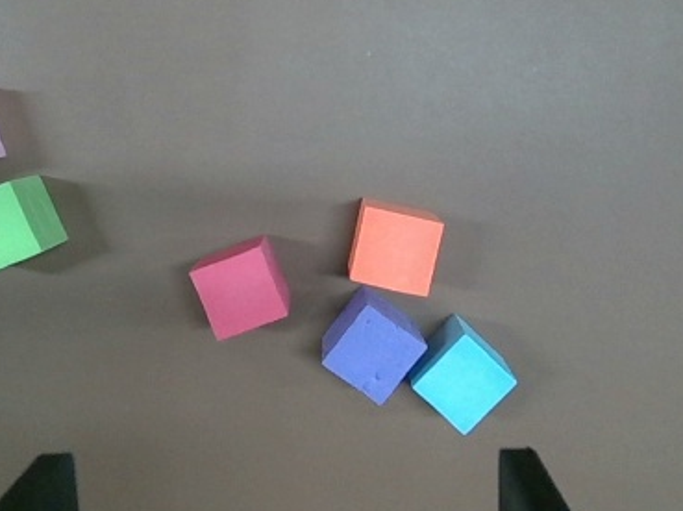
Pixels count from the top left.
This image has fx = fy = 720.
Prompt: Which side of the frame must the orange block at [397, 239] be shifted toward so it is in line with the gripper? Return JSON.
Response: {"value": "left"}

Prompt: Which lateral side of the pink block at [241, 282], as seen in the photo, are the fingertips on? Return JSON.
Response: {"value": "right"}

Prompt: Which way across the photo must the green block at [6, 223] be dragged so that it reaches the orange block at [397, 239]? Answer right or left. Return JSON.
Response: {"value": "right"}

